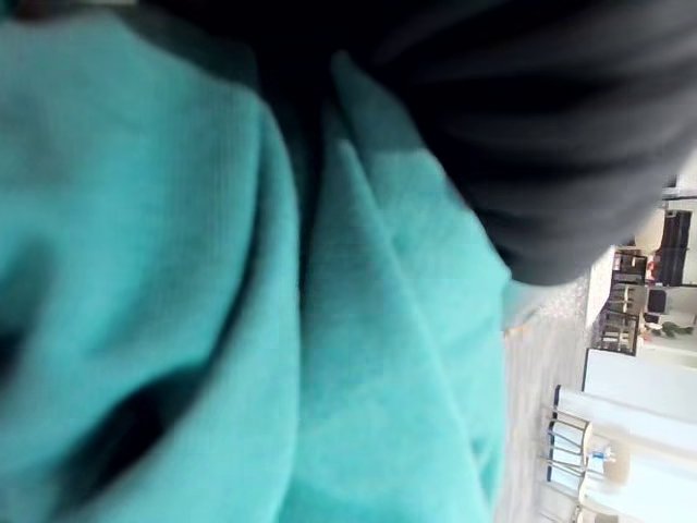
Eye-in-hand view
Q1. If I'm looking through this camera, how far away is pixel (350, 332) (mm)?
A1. It's about 60 mm away.

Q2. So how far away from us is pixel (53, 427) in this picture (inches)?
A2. About 1.7 in from the camera.

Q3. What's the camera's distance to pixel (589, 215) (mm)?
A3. 64 mm.

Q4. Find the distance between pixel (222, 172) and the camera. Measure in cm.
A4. The camera is 5.2 cm from pixel (222, 172).

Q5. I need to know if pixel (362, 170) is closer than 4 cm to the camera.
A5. no

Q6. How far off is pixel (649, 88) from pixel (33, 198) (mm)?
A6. 87 mm

